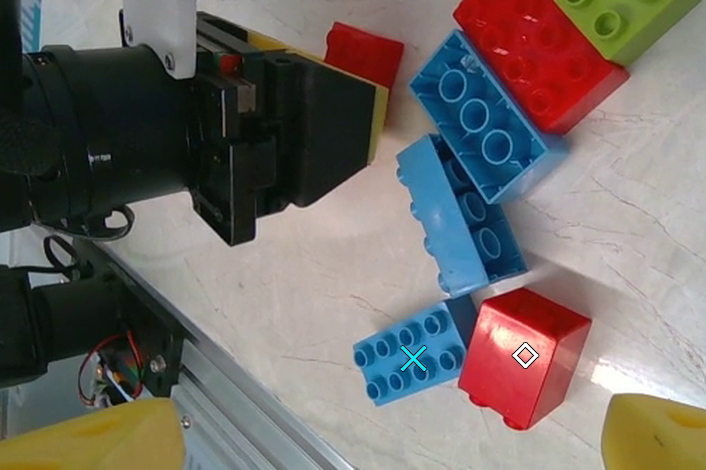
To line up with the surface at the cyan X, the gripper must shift right.
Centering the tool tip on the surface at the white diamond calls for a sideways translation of 49 millimetres to the right.
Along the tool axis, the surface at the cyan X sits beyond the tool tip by 125 millimetres.
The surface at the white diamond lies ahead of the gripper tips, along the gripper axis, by 86 millimetres.
